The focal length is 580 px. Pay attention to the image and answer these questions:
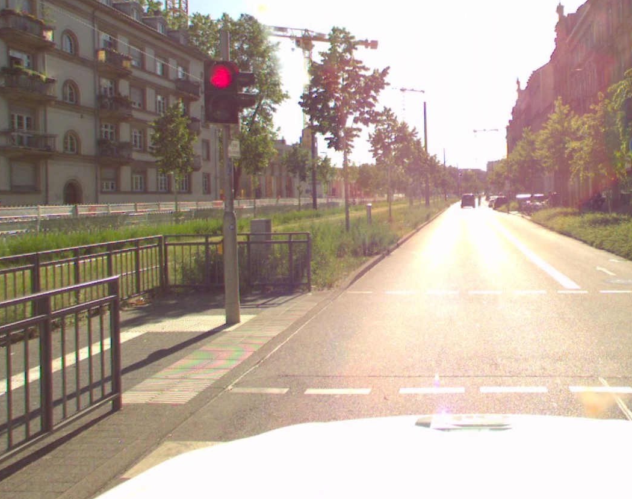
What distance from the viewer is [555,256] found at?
561 inches

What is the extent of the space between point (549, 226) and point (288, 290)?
19.5 m

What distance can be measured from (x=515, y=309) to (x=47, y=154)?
36.2 m

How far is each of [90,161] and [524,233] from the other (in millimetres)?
31022

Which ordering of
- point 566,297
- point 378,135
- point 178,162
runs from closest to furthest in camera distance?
1. point 566,297
2. point 378,135
3. point 178,162

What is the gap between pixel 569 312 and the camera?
716 cm

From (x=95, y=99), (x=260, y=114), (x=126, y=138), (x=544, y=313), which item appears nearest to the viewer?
(x=544, y=313)

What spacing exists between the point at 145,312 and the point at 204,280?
2234 millimetres

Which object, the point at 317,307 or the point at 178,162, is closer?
the point at 317,307

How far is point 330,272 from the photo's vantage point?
1131 cm

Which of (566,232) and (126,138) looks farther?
(126,138)

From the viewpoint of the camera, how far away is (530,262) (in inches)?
515

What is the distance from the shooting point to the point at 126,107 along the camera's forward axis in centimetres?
4554

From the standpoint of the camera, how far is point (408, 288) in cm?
979

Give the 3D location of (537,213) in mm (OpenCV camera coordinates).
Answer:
(13646, -2054, 33779)

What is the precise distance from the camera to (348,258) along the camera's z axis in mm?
13318

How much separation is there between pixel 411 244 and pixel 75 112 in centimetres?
3035

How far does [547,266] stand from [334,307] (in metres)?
5.95

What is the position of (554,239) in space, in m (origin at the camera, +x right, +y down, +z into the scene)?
(8.56, -0.25, 19.69)

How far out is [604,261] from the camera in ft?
41.9

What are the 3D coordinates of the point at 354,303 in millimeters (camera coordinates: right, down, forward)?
(643, 769, 8749)

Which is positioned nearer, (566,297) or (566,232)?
(566,297)

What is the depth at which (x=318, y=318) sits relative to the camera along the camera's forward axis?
7775 mm
